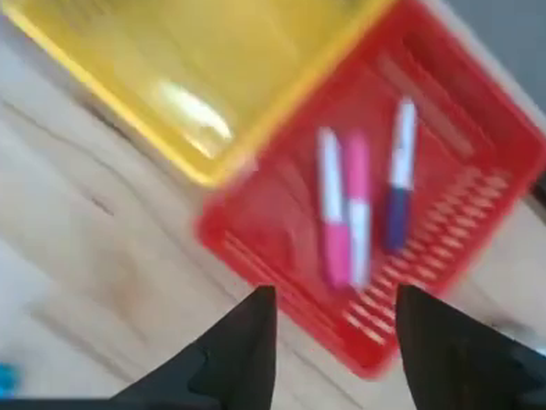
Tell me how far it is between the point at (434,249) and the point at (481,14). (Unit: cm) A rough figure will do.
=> 123
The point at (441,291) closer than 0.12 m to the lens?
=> no
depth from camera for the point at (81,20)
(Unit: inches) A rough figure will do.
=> 9
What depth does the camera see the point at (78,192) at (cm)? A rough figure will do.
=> 24
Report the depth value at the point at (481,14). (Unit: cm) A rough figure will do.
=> 123
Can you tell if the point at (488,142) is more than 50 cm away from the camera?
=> no
